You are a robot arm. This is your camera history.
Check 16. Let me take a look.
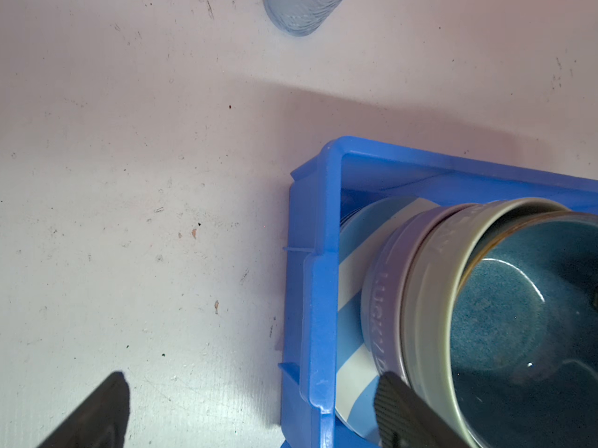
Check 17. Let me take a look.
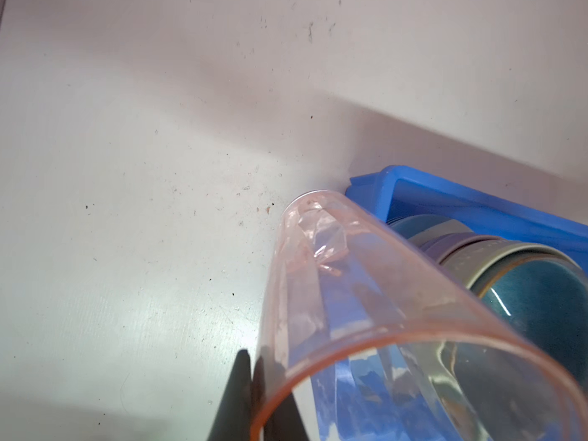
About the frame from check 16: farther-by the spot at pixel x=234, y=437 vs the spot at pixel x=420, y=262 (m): 0.069
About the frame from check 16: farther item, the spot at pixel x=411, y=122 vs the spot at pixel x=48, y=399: spot at pixel x=411, y=122
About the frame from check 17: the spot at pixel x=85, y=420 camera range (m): 0.288
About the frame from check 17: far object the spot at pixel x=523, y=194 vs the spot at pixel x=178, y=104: spot at pixel x=523, y=194
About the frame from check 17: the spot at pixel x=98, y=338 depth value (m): 0.285
